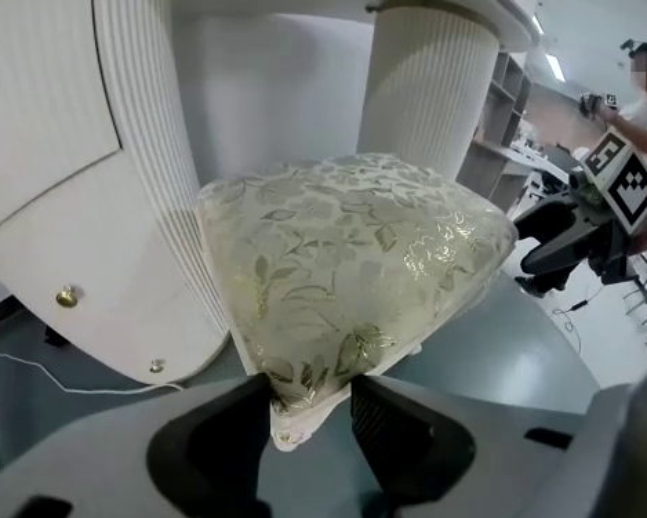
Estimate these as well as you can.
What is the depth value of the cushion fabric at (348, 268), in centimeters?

11.5

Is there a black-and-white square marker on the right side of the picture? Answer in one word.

Yes

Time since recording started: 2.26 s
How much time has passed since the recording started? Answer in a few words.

2.26 s

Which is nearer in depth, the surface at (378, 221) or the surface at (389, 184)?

surface at (378, 221)

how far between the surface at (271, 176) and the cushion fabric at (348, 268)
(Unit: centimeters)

11.2

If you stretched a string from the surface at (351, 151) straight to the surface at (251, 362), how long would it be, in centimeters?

64.4

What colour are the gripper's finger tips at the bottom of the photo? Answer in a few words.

Black

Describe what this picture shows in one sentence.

A gripper reaches toward a pale cushioned piece with a shiny gold leaf pattern, beside white ribbed furniture, with a room and part of a person in the background.

